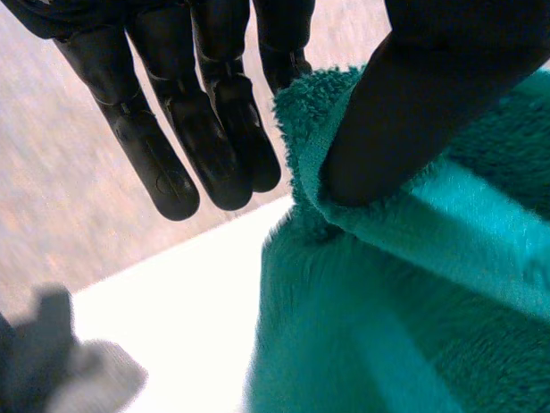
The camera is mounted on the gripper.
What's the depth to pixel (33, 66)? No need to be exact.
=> Roughly 50 centimeters.
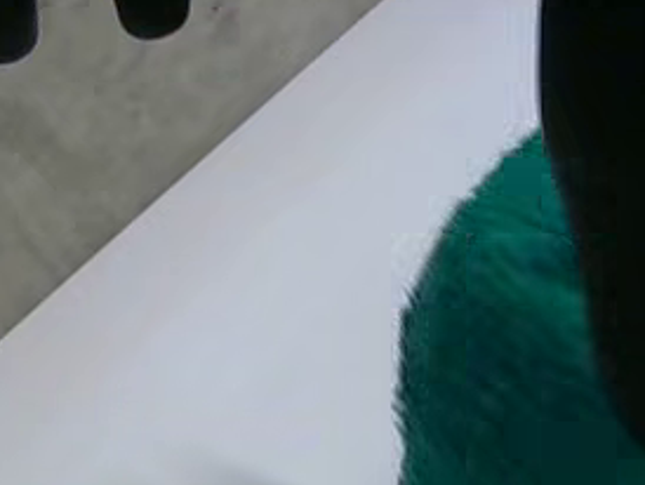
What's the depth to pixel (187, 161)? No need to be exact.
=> Roughly 68 centimeters.
